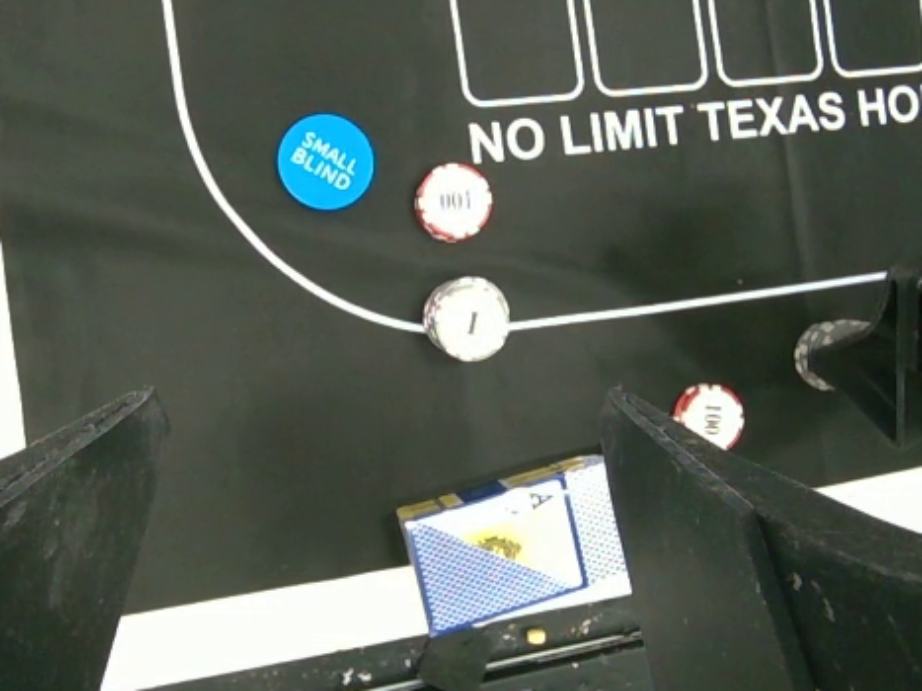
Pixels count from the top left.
Find: distance between gripper tips and the white chip near (468, 310). In cm, please. Answer in a sentence.
Answer:
The gap is 25.6 cm.
In the approach direction, what's the distance between the fingertips and the red-edged chip near (709, 409), in cm? Tell me briefly.
Answer:
About 16.3 cm along the axis.
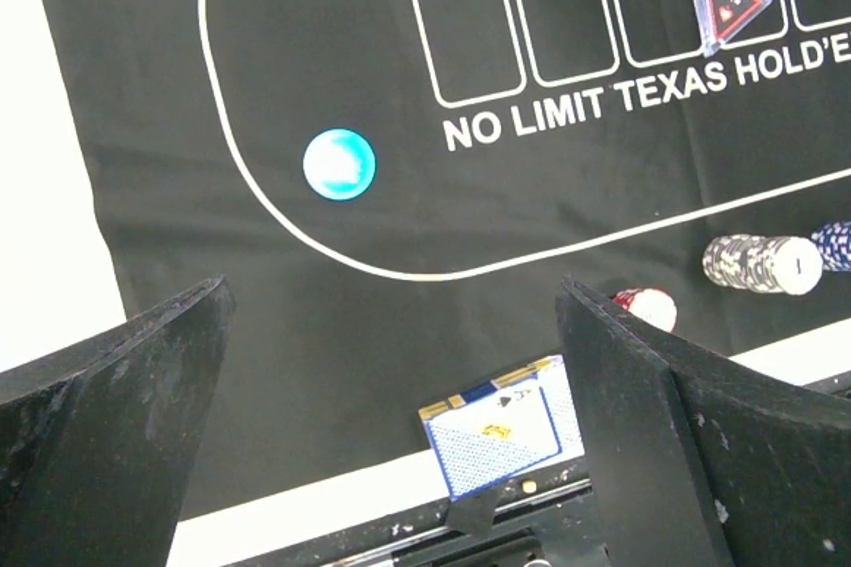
Find: distance between gripper tips and the blue button. In cm, please. Answer in a sentence.
Answer:
The gap is 27.2 cm.
